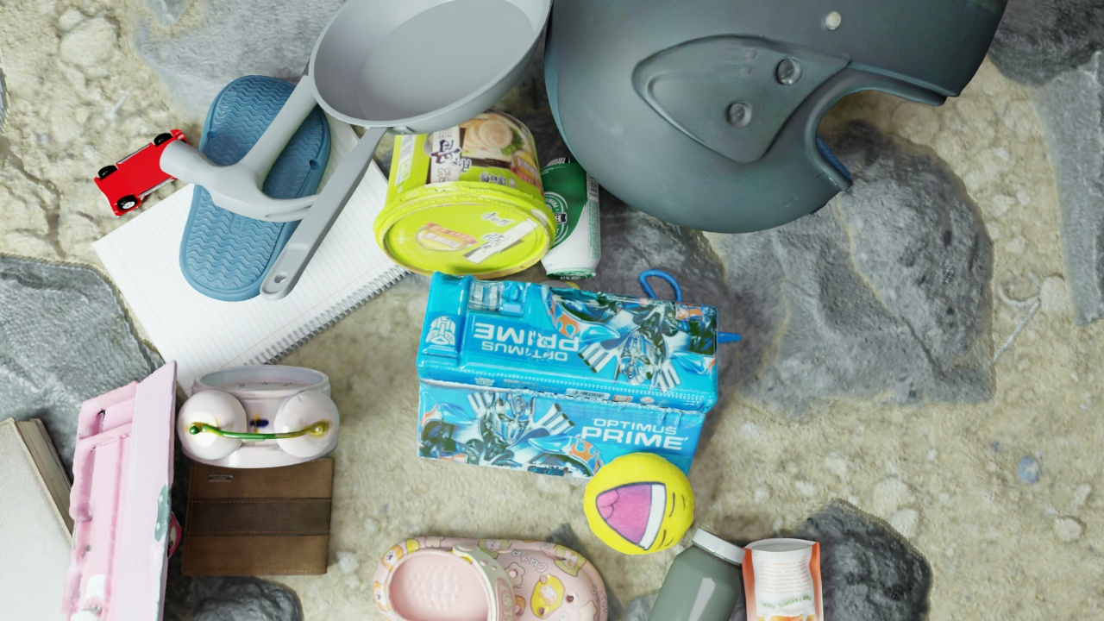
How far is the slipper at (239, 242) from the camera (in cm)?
67.4
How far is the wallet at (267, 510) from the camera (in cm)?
66.8
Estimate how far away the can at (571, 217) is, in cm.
69.3
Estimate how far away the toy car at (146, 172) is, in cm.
69.6
